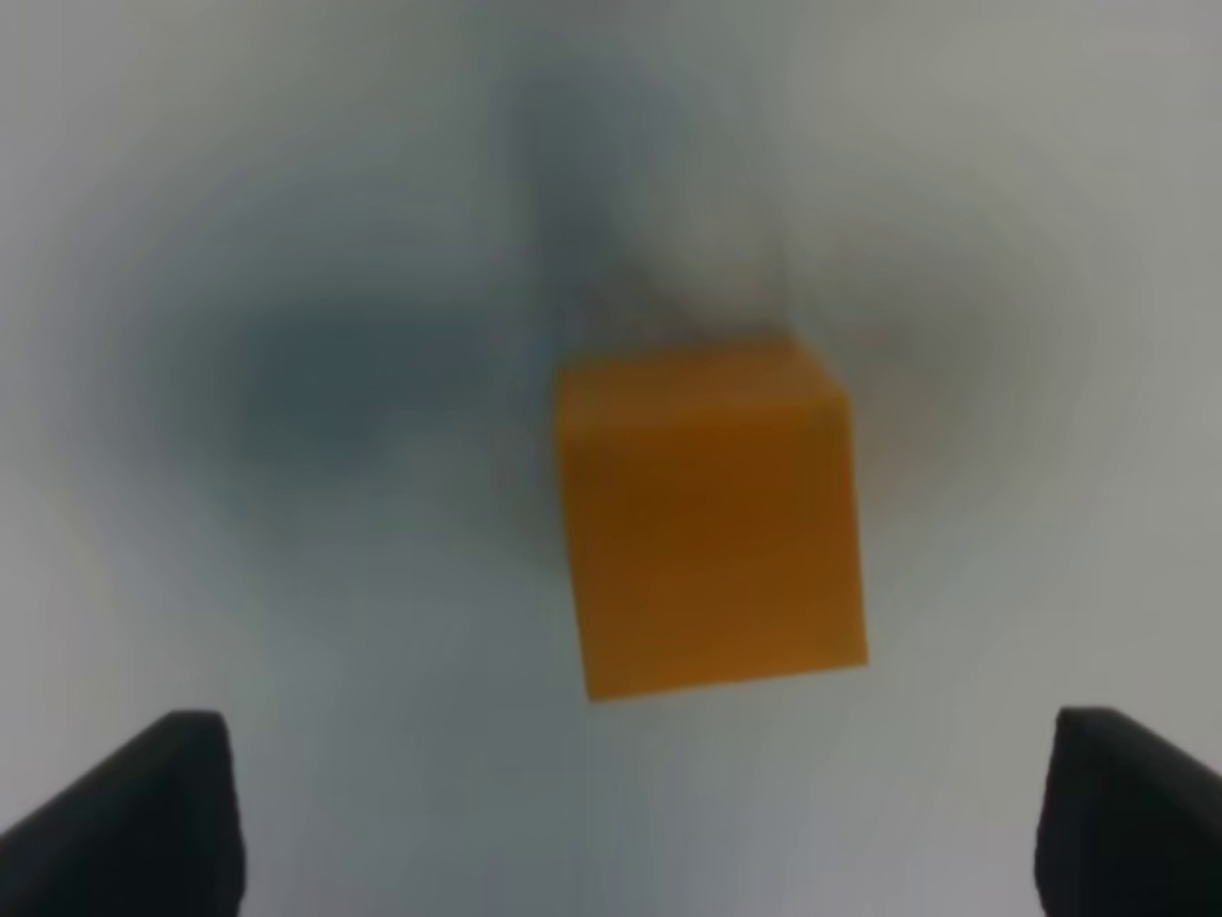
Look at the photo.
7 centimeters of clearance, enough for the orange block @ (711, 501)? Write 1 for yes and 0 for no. 1
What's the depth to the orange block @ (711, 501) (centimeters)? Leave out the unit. 15.6
